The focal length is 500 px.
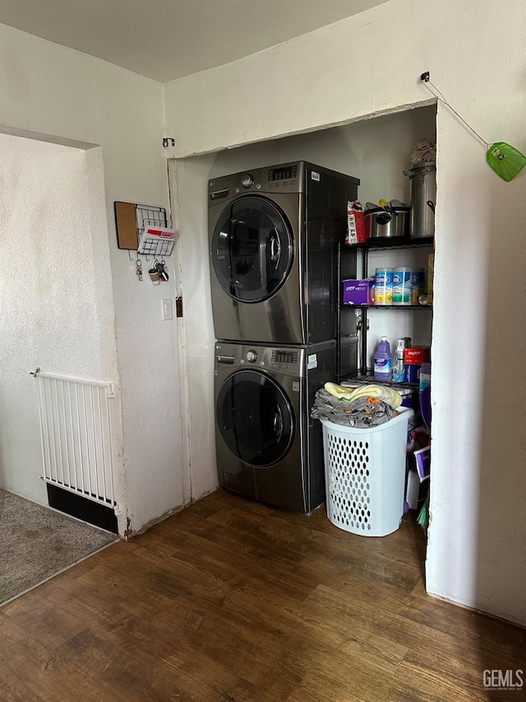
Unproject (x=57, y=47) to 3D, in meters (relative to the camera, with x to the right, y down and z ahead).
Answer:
(-0.84, -1.24, 2.02)

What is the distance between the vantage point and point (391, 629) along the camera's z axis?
5.75 ft

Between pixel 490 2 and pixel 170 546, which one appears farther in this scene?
pixel 170 546

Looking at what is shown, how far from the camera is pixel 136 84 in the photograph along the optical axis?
2350mm

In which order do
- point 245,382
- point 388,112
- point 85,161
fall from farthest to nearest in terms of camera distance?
point 245,382 → point 85,161 → point 388,112

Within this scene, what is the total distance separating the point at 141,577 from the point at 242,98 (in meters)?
2.14

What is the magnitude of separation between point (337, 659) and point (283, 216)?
1817 mm

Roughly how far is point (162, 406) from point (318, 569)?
1090mm

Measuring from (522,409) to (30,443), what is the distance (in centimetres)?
254

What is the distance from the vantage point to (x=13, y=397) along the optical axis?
2.91 m

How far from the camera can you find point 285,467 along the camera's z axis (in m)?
2.55

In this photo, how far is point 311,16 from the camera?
1.87m

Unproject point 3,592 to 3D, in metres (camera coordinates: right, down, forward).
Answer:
(-1.07, 0.99, 2.04)

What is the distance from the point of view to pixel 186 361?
270 centimetres

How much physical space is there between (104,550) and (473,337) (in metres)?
1.87

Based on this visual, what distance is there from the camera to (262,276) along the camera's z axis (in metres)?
2.48

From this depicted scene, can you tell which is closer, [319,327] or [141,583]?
[141,583]

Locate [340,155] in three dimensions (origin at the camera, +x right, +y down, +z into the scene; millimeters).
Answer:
(446, -1118, 2848)

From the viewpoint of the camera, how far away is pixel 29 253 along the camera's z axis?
262 cm

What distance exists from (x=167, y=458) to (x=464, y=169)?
192 centimetres

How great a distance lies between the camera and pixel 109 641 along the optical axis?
5.72 feet

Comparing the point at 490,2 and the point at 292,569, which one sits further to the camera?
the point at 292,569

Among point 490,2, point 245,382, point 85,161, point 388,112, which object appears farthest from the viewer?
point 245,382
